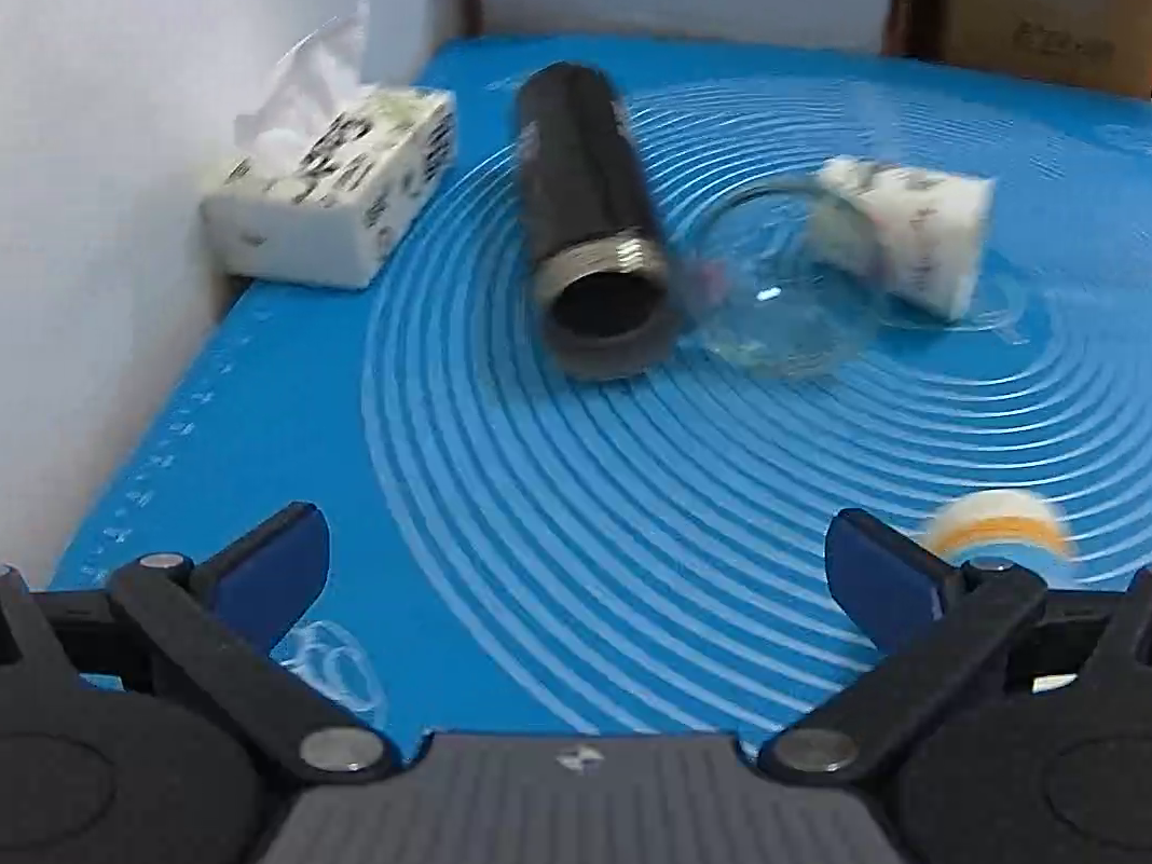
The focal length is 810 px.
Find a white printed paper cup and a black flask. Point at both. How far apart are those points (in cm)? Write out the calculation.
White printed paper cup: at (906, 241), depth ≈ 33.8 cm
Black flask: at (588, 230), depth ≈ 31.2 cm
Offset across the image ≈ 14.2 cm
Depth offset = 33.8 − 31.2 = 2.6 cm
Distance = √(offset across the image² + depth offset²) = √(14.2² + 2.6²) = 14.4 cm
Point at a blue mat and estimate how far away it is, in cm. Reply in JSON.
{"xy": [1122, 397], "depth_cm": 31.3}
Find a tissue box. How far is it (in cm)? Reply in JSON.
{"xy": [334, 197], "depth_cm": 35.7}
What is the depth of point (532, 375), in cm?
33.8
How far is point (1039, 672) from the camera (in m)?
0.083
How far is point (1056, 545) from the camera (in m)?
0.200
